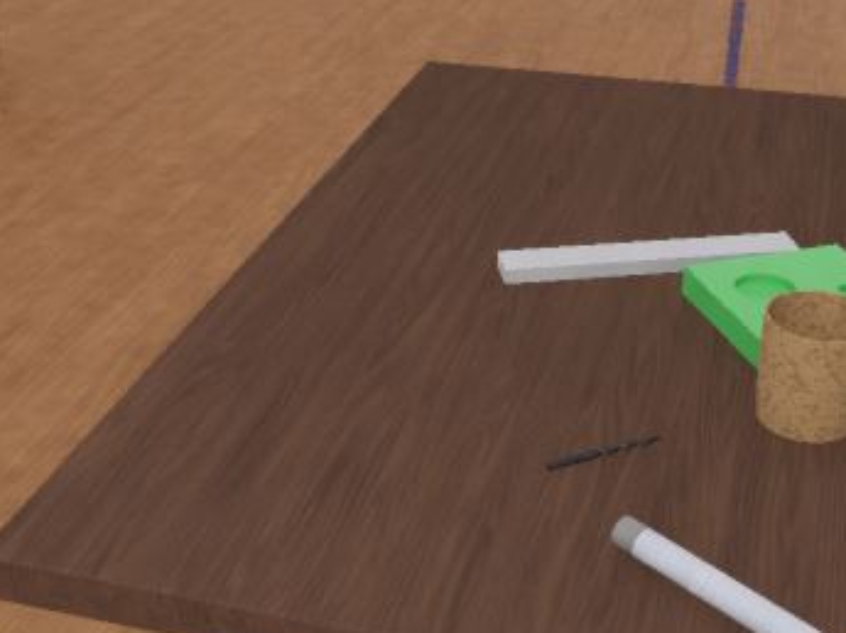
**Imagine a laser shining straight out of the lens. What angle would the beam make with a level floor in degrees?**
29

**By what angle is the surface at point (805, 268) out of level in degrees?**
0

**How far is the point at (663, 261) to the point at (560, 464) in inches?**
9.9

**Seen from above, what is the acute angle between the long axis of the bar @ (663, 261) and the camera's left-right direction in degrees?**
8

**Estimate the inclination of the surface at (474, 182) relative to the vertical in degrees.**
90

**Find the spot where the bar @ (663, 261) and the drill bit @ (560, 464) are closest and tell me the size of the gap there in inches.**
7.8

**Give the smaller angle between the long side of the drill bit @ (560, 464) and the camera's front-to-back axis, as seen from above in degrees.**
67

